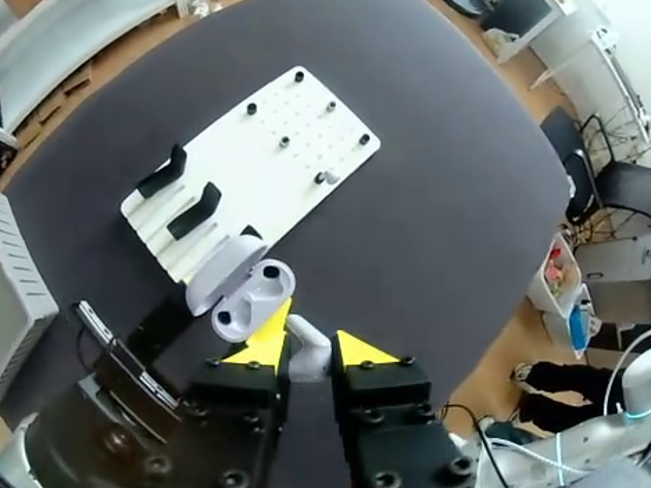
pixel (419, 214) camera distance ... 14.6 in
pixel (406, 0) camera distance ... 16.5 in
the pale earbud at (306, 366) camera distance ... 3.9 in
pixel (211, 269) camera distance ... 4.9 in
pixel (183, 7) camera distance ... 38.5 in
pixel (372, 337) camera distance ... 13.5 in
